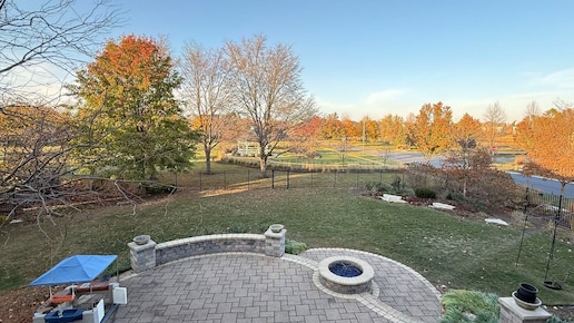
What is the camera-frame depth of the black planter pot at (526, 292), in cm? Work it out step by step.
Edges: (514, 293), (537, 293)
Physical size across the line of sight ≈ 31.2 cm
Size in pixels = 537 - 514 = 23 px
Focal length ≈ 300 px
Depth = focal length · physical size / size in pixels = 300 · 31.2 / 23 = 407.0 cm
